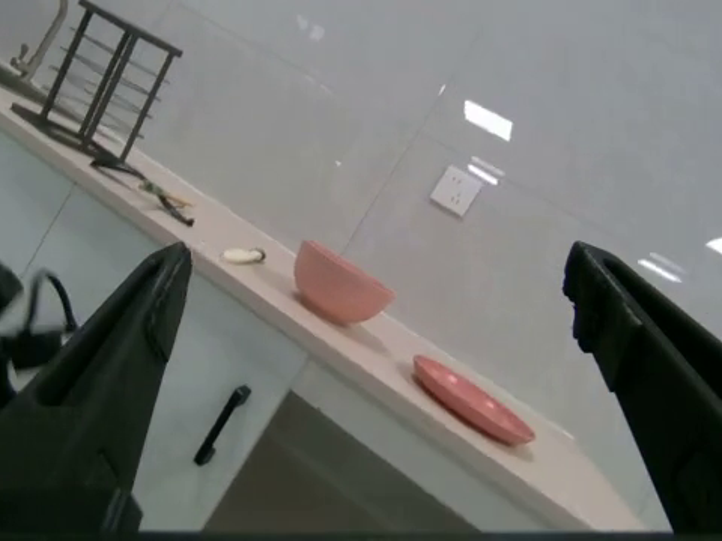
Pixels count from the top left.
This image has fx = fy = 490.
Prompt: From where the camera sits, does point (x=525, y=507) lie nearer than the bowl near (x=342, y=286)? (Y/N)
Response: Y.

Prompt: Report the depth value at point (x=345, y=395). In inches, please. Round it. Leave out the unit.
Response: 20

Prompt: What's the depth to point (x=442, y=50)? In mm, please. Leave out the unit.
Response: 1102

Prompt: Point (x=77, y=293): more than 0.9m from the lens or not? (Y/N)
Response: N.

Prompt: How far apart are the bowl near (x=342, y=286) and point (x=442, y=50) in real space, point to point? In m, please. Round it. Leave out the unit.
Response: 0.75

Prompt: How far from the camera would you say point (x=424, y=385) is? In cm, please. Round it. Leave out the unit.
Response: 58

